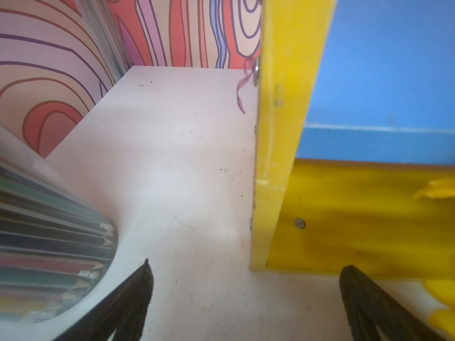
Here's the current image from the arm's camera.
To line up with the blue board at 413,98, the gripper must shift right.
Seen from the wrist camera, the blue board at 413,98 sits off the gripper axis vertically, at 7.9 cm up.
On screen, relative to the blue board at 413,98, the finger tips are lower.
